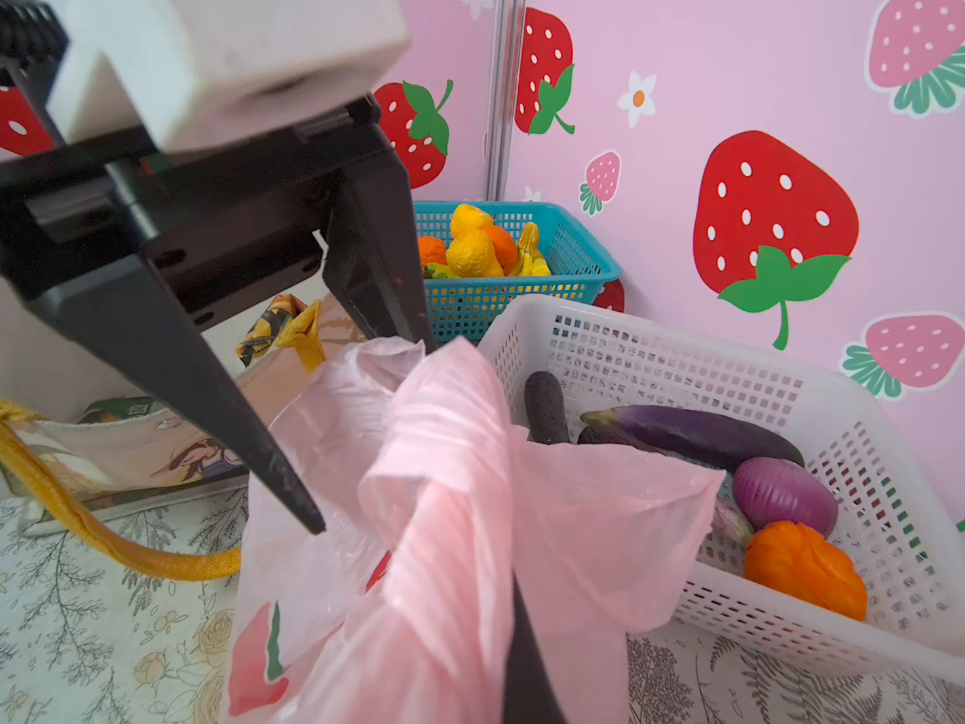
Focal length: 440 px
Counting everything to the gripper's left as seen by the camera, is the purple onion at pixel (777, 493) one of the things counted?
No.
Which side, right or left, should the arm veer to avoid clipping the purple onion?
Left.
